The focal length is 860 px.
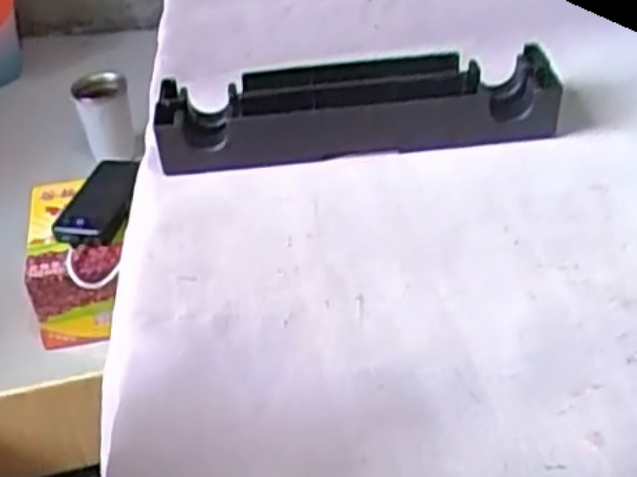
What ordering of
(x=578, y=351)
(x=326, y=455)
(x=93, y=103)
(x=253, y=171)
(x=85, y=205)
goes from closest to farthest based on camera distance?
(x=326, y=455)
(x=578, y=351)
(x=253, y=171)
(x=85, y=205)
(x=93, y=103)

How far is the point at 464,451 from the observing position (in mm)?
284

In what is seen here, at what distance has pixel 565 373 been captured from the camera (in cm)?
30.7

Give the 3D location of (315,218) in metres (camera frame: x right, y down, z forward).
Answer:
(-0.001, -0.009, 0.392)

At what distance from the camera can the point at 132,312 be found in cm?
35.3

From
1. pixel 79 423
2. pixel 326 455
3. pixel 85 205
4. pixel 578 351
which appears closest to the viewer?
pixel 326 455

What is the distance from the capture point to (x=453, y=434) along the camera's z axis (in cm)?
28.9

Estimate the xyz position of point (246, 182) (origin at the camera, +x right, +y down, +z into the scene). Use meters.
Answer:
(-0.035, -0.028, 0.420)

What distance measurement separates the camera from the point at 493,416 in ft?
0.970

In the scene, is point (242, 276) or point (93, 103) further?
point (93, 103)

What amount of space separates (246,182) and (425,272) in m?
0.110

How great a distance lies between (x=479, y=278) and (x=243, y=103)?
158mm

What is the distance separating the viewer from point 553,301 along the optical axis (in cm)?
33.8

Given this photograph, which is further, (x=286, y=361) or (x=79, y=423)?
(x=79, y=423)

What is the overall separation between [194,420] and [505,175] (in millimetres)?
198

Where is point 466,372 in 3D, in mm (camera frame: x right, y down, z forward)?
(53, 48, 309)

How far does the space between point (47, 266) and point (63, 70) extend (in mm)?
863

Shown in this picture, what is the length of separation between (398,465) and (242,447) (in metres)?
0.053

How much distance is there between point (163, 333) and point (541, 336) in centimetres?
14.6

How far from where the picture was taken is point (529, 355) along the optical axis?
31.5 cm

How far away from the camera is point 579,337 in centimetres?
32.2

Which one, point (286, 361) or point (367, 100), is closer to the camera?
point (286, 361)

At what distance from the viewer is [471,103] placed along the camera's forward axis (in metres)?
0.429
